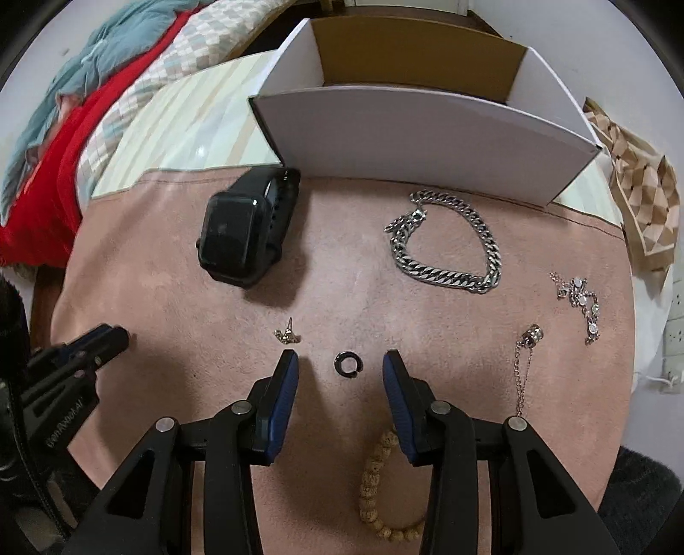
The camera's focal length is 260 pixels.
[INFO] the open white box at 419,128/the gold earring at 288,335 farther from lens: gold earring
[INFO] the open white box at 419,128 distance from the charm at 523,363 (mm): 135
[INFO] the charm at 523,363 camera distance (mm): 117
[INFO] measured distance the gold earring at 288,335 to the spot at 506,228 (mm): 144
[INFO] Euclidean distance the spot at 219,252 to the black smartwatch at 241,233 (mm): 14
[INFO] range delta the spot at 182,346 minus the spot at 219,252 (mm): 37
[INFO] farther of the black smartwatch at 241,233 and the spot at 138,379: spot at 138,379
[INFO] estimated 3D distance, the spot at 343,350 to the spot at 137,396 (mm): 158
